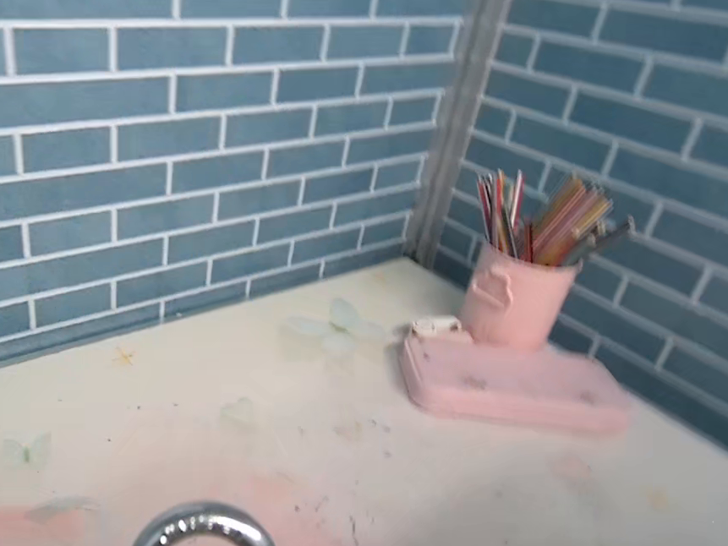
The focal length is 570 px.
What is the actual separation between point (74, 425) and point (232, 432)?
0.465 ft

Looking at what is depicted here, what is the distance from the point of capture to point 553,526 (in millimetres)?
517

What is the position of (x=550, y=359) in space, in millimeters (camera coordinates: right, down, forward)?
(179, 86, 670)

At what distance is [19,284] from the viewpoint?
50.2 cm

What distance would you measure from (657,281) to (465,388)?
0.269 metres

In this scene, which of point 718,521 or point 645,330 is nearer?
point 718,521

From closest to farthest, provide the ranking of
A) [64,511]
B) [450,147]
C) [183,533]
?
[183,533]
[64,511]
[450,147]

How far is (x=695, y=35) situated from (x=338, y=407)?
0.482 metres

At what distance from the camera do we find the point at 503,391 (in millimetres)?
601

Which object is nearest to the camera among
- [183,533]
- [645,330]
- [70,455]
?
[183,533]

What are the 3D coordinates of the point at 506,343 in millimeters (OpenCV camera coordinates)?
(139, 73, 680)

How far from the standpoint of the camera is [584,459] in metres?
0.595

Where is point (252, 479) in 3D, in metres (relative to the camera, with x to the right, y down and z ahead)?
(-0.094, 0.162, 0.465)

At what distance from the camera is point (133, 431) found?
1.537 ft

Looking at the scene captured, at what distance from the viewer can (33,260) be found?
0.501m

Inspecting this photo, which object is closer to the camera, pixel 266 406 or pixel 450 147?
pixel 266 406

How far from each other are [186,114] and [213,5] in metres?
0.100

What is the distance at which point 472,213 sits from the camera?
876 mm

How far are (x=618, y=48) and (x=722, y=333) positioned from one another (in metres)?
0.293

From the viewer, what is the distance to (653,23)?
0.688 metres

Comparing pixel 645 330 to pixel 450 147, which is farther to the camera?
pixel 450 147

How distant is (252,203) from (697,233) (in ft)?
1.496

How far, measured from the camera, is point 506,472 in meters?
0.552
